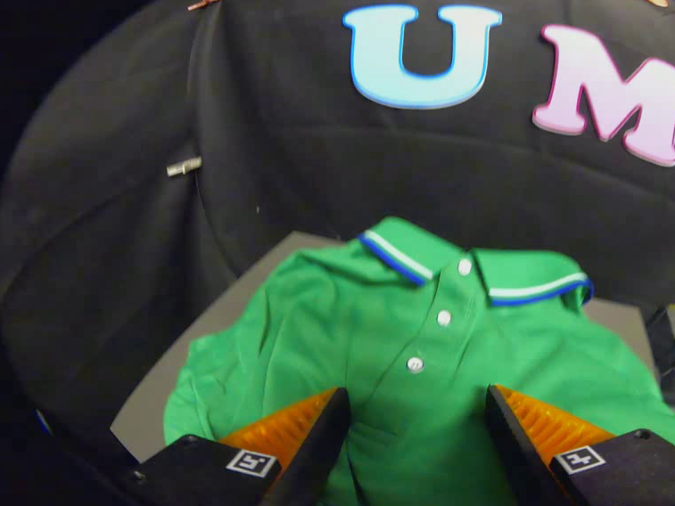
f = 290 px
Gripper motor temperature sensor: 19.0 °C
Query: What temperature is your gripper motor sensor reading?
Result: My gripper motor temperature sensor reads 19.0 °C.
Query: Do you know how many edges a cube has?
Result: Twelve edges.
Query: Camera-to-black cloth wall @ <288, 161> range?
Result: roughly 0.830 m
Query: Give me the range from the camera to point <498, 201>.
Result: roughly 0.641 m
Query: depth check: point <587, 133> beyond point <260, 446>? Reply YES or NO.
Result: YES
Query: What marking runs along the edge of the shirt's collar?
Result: The collar is edged with a white stripe and a blue stripe.
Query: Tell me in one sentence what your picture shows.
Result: It shows a green collared shirt spread out in front of my gripper, with black fabric and colourful letters behind it.
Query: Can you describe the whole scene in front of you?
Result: A green polo shirt with white buttons is laid out on a grey surface, with my two black and orange gripper fingers reaching in from the bottom. Behind it hangs a black cloth with a light blue letter U and a pink letter M on it.
